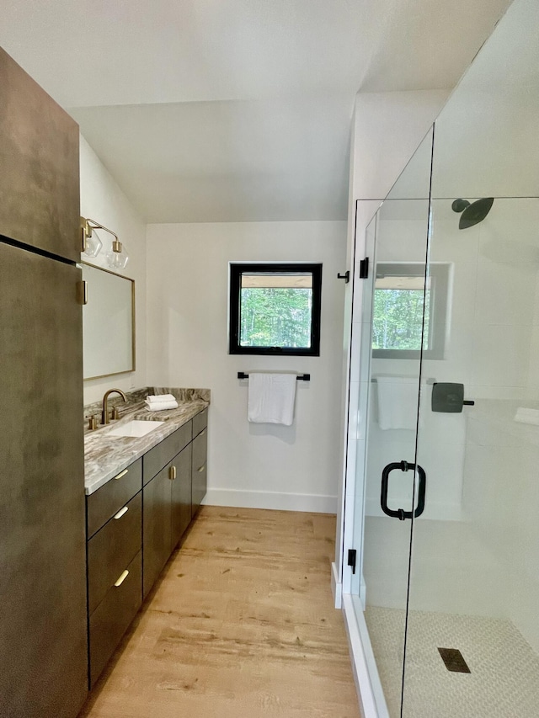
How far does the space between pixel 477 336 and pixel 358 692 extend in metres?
1.59

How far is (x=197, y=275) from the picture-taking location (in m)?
2.48

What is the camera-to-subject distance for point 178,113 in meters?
1.59

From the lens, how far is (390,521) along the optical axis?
1.32 meters

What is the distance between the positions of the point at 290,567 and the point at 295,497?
25.2 inches

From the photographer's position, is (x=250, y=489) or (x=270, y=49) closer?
(x=270, y=49)

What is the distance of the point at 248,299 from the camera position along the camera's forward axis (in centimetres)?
251

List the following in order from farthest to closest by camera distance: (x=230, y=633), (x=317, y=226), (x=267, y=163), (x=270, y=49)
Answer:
(x=317, y=226)
(x=267, y=163)
(x=230, y=633)
(x=270, y=49)

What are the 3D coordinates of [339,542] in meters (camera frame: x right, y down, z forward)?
(0.39, 1.01, 1.64)

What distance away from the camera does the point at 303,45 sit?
1196 millimetres

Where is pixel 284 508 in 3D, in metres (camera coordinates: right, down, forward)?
(0.12, 1.26, 2.51)

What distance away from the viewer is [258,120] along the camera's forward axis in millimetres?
1613

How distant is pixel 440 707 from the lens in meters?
0.99

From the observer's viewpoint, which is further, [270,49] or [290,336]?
[290,336]

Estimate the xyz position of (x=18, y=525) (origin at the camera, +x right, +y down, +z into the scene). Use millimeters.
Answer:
(-643, 426, 765)

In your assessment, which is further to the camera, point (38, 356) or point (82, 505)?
point (82, 505)

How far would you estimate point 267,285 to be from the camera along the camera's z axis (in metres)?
2.49

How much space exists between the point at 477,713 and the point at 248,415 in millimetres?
1849

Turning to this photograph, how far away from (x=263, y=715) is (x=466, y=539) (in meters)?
1.13

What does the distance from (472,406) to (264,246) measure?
71.1 inches

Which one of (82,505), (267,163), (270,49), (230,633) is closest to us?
(82,505)

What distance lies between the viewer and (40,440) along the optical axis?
32.5 inches

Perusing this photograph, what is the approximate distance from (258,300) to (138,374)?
1142 mm
